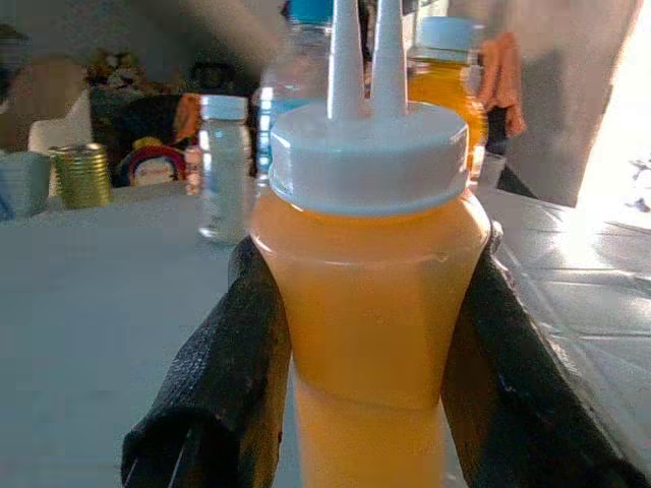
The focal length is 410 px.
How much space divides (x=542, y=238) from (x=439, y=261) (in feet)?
1.539

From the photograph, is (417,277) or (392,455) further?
(392,455)

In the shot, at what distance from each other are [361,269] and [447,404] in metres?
0.036

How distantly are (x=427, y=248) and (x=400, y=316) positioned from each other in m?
0.012

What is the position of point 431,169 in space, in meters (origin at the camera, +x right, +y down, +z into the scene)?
(0.016, -0.011, 0.062)

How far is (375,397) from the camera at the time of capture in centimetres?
7.9

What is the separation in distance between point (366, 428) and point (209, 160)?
1.033ft

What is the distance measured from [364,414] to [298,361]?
0.017m

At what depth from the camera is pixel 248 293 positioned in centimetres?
6.7

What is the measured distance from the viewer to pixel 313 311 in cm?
7.0

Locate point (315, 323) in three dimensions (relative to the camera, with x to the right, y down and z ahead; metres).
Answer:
(-0.002, 0.014, 0.071)

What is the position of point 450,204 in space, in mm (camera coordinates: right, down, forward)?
(21, -6, 69)

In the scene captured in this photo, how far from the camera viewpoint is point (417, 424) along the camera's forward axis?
8.4cm

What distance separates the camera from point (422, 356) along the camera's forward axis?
7.3cm

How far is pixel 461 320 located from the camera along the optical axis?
68 mm

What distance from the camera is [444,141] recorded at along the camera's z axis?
62 mm

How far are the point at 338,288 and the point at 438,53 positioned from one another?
0.622 feet

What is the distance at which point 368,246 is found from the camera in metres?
0.063

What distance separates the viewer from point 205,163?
360mm
